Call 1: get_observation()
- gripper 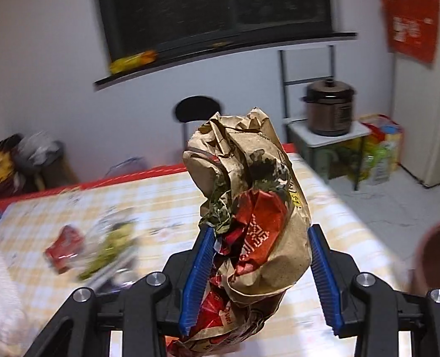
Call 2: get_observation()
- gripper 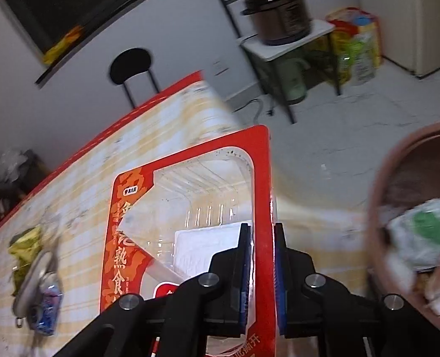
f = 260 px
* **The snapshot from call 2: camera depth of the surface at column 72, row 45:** 103 centimeters
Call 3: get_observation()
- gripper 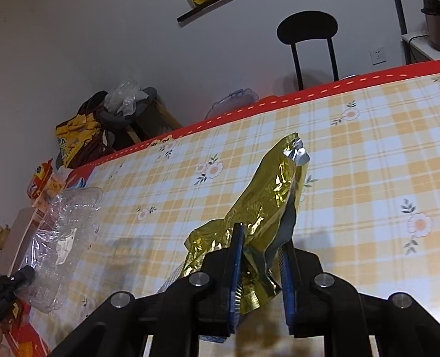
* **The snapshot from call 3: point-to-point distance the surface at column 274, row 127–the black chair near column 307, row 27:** 58 centimeters
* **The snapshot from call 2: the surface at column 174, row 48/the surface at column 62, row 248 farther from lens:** The surface at column 174, row 48
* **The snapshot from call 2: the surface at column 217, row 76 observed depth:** 143 centimeters
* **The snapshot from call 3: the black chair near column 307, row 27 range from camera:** 77 centimeters
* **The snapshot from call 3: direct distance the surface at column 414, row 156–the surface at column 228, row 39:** 112 centimeters
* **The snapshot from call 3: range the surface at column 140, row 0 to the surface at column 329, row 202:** 130 centimeters
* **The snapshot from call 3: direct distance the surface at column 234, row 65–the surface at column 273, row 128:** 93 centimeters
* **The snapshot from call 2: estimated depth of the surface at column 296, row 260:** 9 centimeters
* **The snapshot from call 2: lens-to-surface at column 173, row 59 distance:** 128 centimeters
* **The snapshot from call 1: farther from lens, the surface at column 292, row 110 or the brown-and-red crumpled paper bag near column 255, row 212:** The surface at column 292, row 110
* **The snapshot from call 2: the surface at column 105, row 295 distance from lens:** 15 centimeters
